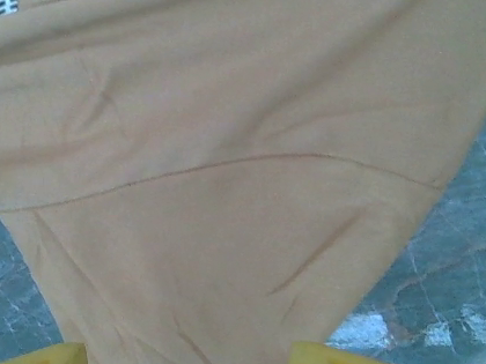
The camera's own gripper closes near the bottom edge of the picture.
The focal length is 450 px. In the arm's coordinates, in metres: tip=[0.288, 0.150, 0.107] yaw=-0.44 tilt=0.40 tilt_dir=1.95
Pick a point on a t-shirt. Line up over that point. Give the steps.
T-shirt: pixel (192, 208)
Spot straight below the gripper: (253, 241)
Gap right in the picture ≈ -0.024 m
Gap up in the picture ≈ 0.012 m
Picture right, in the arm's axes = (cos(yaw), sin(yaw)) = (cos(-0.44), sin(-0.44)) = (0.905, -0.426)
Picture up, in the arm's axes = (-sin(yaw), cos(yaw)) = (0.426, 0.905)
Move = gap right × picture right + gap up × picture up = -0.024 × (0.905, -0.426) + 0.012 × (0.426, 0.905) = (-0.017, 0.021) m
Target = tip + move = (0.288, 0.150) + (-0.017, 0.021) = (0.271, 0.171) m
Distance to move = √((-0.017)² + 0.021²) = 0.027 m
Already lined up (within 0.02 m)? 0.027 ≥ 0.02, so no
